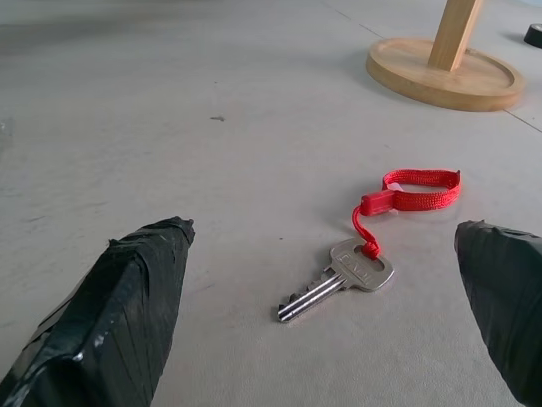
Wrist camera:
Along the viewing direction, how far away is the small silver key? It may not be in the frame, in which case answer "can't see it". Approx. 15.7 centimetres.
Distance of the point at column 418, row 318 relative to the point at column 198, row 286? Approx. 8.4 centimetres.
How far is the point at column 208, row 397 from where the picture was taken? Approx. 12.1 centimetres.
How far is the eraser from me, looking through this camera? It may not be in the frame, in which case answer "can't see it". can't see it
